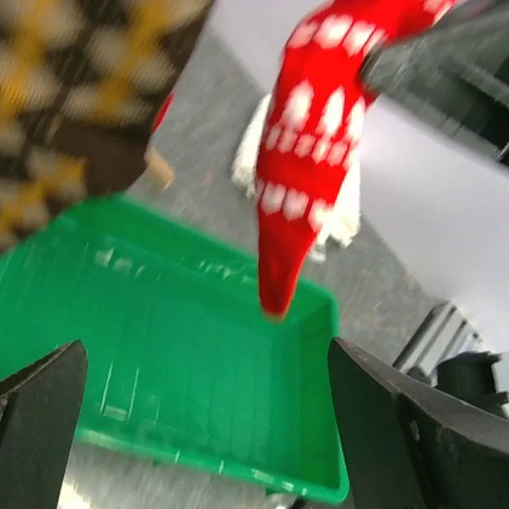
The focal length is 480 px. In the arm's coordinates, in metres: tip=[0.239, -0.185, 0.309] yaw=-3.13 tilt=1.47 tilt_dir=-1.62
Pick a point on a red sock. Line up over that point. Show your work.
Red sock: pixel (313, 129)
Going straight down, the gripper lands at: (31, 499)
Gap right in the picture ≈ 0.032 m
Gap up in the picture ≈ 0.091 m
Picture right, in the arm's axes = (cos(yaw), sin(yaw)) = (cos(-3.13), sin(-3.13)) = (-1.000, -0.012)
Picture up, in the arm's axes = (-sin(yaw), cos(yaw)) = (0.012, -1.000)
Move = gap right × picture right + gap up × picture up = 0.032 × (-1.000, -0.012) + 0.091 × (0.012, -1.000) = (-0.031, -0.091) m
New position = tip + move = (0.239, -0.185) + (-0.031, -0.091) = (0.208, -0.276) m
Length of the move = √((-0.031)² + (-0.091)²) = 0.096 m
Lined up to begin with (within 0.02 m)? 0.096 ≥ 0.02, so no
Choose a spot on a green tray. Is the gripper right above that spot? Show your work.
Green tray: pixel (197, 383)
Going straight down, the gripper lands at: (31, 499)
Gap right in the picture ≈ 0.144 m
Gap up in the picture ≈ 0.124 m
Picture right, in the arm's axes = (cos(yaw), sin(yaw)) = (cos(-3.13), sin(-3.13)) = (-1.000, -0.012)
Picture up, in the arm's axes = (-sin(yaw), cos(yaw)) = (0.012, -1.000)
Move = gap right × picture right + gap up × picture up = 0.144 × (-1.000, -0.012) + 0.124 × (0.012, -1.000) = (-0.143, -0.126) m
New position = tip + move = (0.239, -0.185) + (-0.143, -0.126) = (0.096, -0.311) m
Length of the move = √((-0.143)² + (-0.126)²) = 0.191 m
Lined up (within 0.02 m)? 0.191 ≥ 0.02, so no
